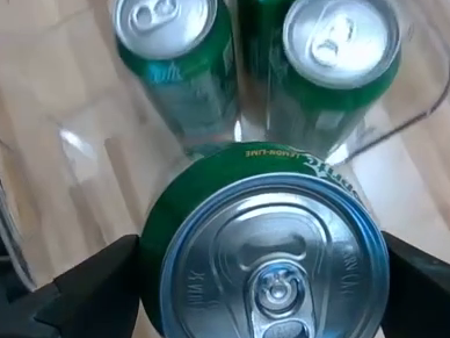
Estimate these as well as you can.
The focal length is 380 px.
sideways offset the green can at (x=265, y=273) vs gripper
Use millimetres. Return JSON. Count right as positive.
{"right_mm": 2}

